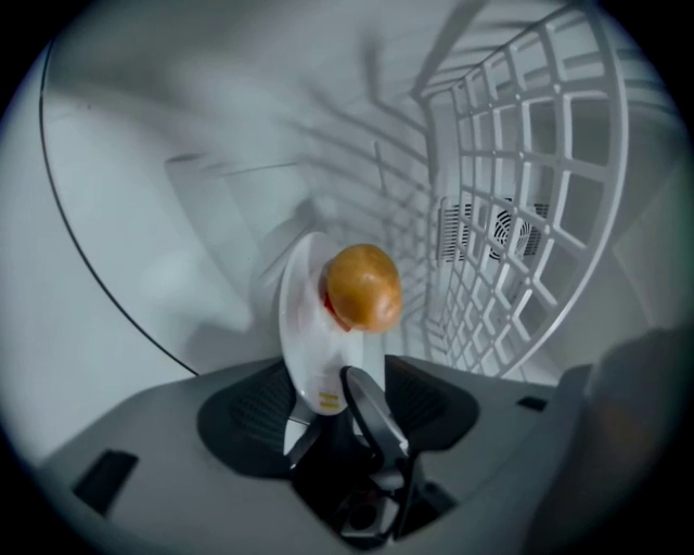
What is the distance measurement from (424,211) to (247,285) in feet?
0.685

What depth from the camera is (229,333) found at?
6.6cm

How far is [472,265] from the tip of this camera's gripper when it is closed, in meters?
0.147

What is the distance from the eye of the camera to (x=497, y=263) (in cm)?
20.7

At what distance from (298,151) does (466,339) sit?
11.13 inches

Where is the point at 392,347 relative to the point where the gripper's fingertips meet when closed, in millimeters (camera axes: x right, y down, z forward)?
(74, 73, 169)

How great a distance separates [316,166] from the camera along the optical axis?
16.9 cm

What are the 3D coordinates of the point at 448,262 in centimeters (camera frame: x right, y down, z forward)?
(15.7, -2.4, 22.9)

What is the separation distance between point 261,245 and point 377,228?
6.36 inches

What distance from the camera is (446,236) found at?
20.6cm

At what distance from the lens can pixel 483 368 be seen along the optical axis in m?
0.124

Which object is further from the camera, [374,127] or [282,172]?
[374,127]

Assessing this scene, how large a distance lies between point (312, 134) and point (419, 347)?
1.151ft

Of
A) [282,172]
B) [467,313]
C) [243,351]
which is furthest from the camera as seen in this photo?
[467,313]

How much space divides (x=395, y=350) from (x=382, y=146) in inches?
12.00

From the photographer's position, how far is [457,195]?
168 mm

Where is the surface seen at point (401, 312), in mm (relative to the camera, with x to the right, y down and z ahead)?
(110, 69, 314)

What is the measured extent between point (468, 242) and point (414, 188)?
3.50 inches

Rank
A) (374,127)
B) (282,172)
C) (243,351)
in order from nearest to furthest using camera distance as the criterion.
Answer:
(243,351)
(282,172)
(374,127)

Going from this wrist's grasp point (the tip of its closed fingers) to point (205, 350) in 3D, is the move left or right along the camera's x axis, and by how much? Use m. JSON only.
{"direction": "left", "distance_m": 0.068}

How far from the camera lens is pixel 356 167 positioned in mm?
169

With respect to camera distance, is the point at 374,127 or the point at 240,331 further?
the point at 374,127

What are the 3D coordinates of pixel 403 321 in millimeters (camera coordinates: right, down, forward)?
(115, 88, 314)

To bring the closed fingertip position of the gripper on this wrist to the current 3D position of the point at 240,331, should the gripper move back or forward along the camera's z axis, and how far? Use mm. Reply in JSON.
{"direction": "back", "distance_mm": 38}

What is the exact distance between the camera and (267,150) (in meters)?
0.093

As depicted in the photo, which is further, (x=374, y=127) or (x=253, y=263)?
(x=374, y=127)

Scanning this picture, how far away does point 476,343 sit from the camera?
0.472ft
